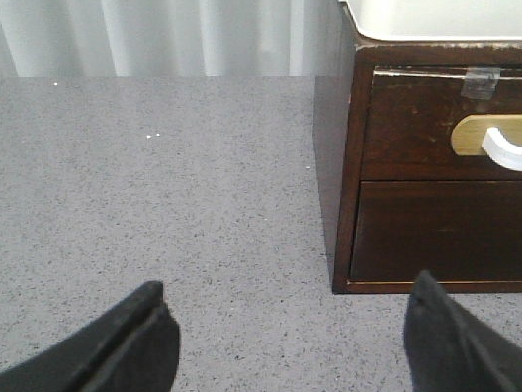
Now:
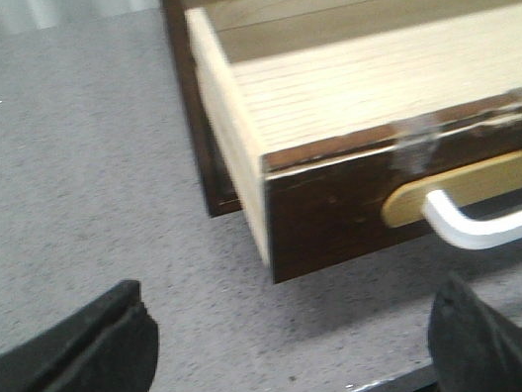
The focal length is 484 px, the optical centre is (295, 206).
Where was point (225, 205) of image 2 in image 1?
[353, 286]
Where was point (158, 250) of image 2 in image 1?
[277, 314]
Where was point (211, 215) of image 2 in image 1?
[334, 291]
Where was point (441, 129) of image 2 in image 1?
moved
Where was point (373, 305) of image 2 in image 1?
out of view
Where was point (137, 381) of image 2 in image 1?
on the gripper
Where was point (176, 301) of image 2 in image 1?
[286, 374]
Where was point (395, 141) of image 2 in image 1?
moved
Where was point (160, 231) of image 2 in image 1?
[282, 294]
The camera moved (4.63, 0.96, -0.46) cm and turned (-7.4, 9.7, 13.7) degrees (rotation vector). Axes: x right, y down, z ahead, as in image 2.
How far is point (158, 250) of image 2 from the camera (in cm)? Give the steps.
Match in image 1: (277, 314)
Lens distortion: small
Corrected for the turn = (277, 314) rotated by (7.4, -9.7, -13.7) degrees = (214, 262)
Parallax in x = 214 - 158 = 56 px
Pixels from centre = 214 - 295 = -81 px
Depth = (focal length · move right - pixels from centre · move ahead) / parallax = (484 · 4.63 - (-81) · (-0.46)) / 56 = (2240.92 - 37.26) / 56 = 2203.66 / 56 = 39.4 cm
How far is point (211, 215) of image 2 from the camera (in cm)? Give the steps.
Match in image 1: (334, 291)
Lens distortion: small
Corrected for the turn = (334, 291) rotated by (7.4, -9.7, -13.7) degrees = (264, 226)
Parallax in x = 264 - 211 = 53 px
Pixels from centre = 264 - 295 = -31 px
Depth = (focal length · move right - pixels from centre · move ahead) / parallax = (484 · 4.63 - (-31) · (-0.46)) / 53 = (2240.92 - 14.26) / 53 = 2226.66 / 53 = 42.0 cm
